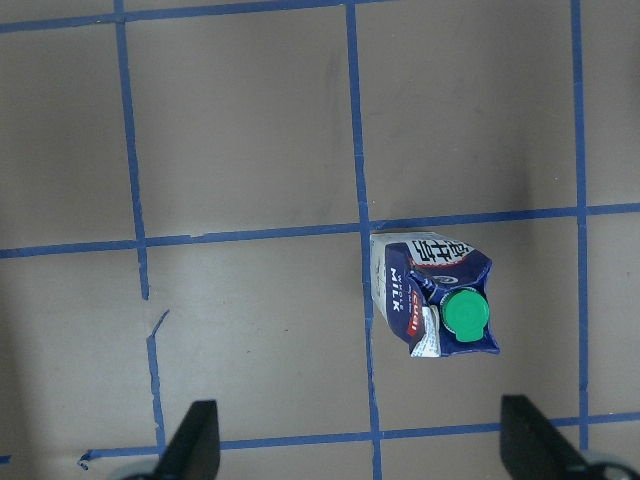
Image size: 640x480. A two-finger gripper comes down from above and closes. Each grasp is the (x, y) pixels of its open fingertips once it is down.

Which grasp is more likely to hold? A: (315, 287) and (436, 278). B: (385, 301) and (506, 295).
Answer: B

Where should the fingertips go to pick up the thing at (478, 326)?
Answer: [[392, 337], [499, 279]]

